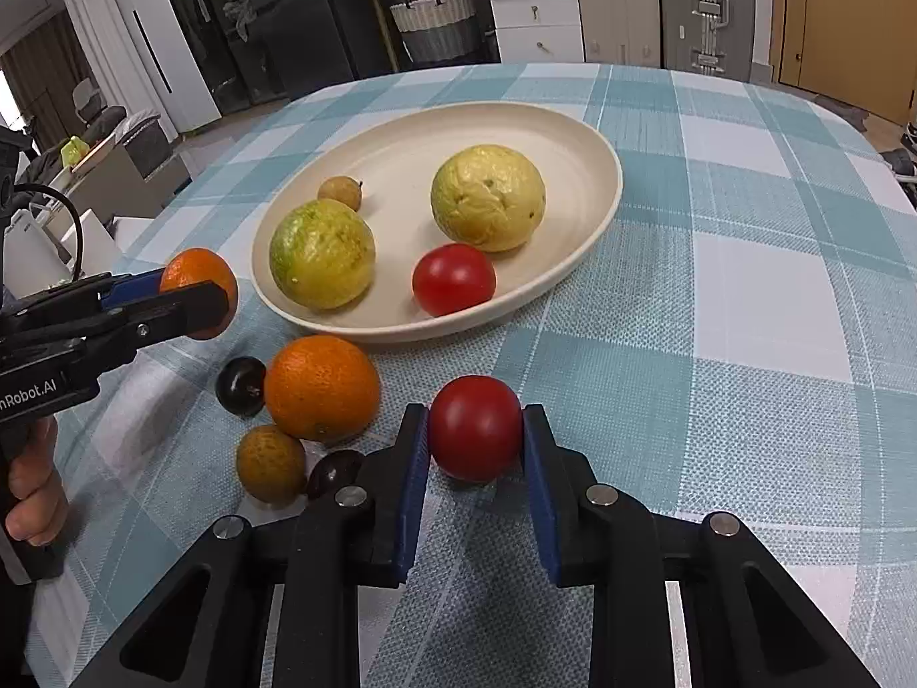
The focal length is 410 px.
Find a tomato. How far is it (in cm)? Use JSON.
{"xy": [476, 428], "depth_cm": 10.8}
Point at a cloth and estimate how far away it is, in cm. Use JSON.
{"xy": [755, 325], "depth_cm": 14.0}
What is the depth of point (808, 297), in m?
0.141
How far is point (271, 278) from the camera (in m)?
0.186
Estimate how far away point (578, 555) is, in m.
0.066
